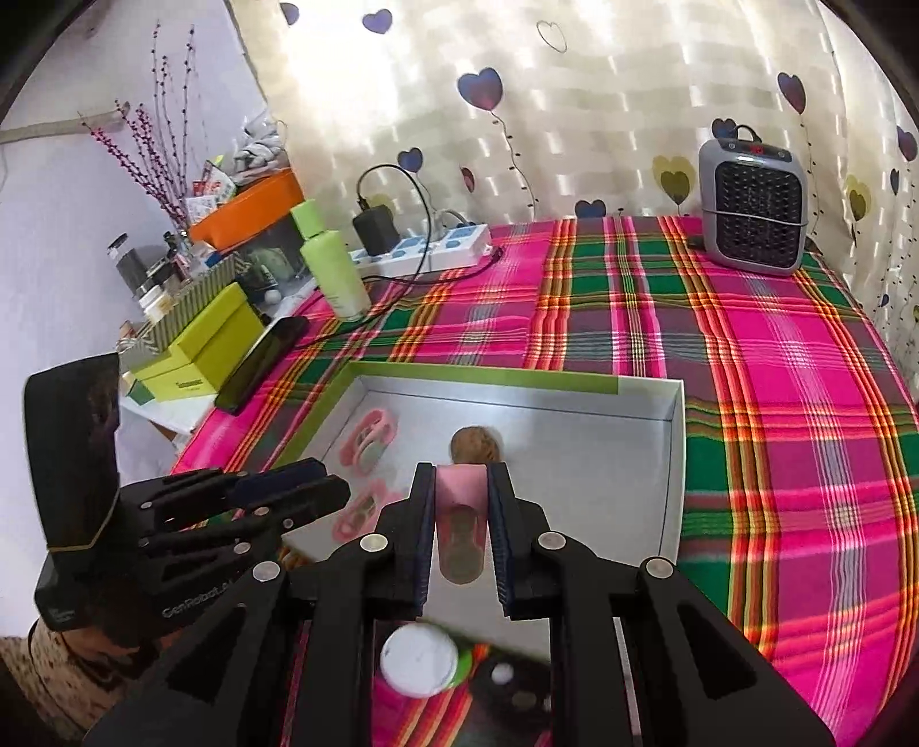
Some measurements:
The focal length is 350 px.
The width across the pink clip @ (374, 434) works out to 1.0 inches.
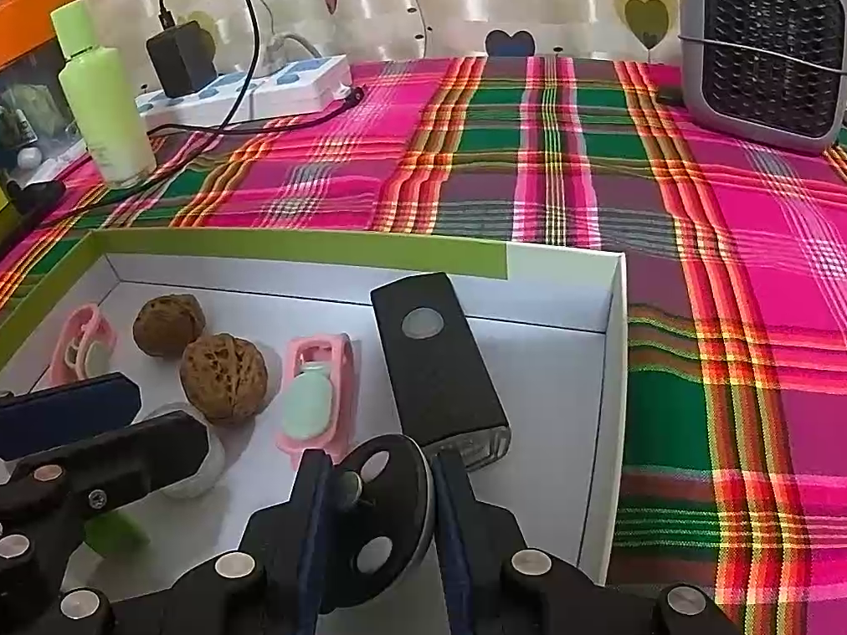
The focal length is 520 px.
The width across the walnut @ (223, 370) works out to 1.1 inches.
